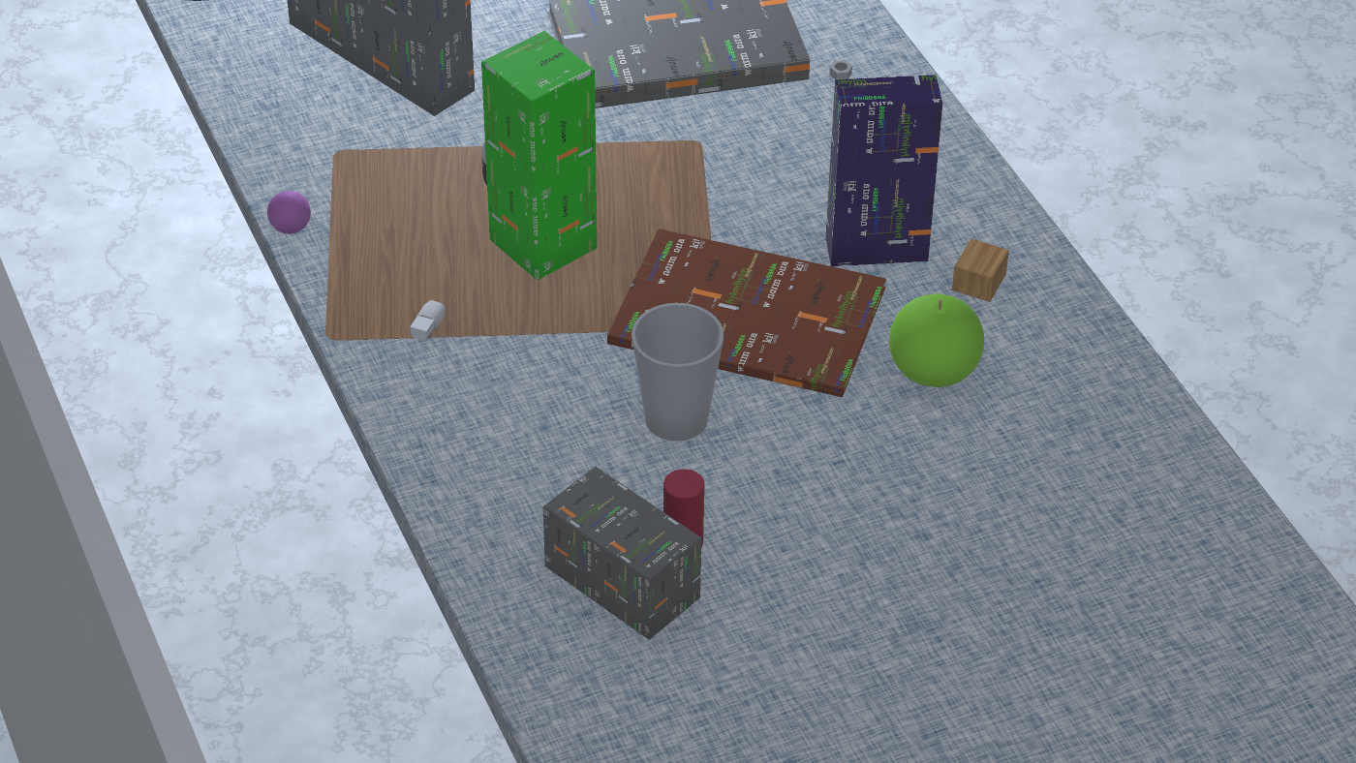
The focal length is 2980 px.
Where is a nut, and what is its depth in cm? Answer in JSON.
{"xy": [841, 70], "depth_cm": 292.6}
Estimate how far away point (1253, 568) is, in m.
2.466
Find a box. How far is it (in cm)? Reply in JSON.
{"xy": [882, 169], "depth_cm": 264.6}
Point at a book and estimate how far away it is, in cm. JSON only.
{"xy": [760, 308], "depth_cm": 266.7}
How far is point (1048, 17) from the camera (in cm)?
400.8
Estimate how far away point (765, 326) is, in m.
2.650
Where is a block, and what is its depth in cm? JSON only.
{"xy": [980, 270], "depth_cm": 267.7}
